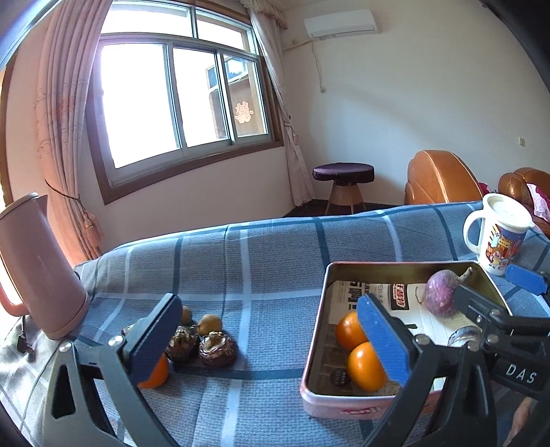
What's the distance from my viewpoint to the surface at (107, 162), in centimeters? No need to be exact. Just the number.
80

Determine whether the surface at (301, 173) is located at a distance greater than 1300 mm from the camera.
Yes

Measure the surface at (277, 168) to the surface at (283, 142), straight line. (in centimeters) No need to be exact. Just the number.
33

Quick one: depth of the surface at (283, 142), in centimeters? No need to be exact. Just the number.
212

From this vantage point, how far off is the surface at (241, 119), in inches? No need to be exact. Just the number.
68

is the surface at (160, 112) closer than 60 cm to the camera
No

